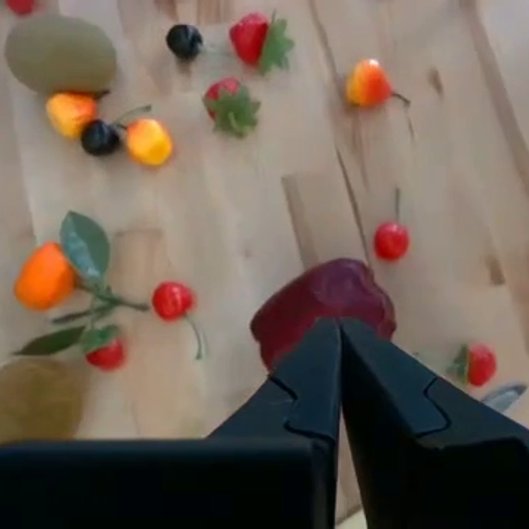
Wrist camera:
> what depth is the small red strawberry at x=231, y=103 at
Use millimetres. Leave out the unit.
317
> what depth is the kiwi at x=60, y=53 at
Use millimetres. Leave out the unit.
312
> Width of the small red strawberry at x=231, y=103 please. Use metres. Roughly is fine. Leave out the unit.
0.04
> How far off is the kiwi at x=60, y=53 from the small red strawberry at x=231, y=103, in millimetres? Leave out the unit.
116
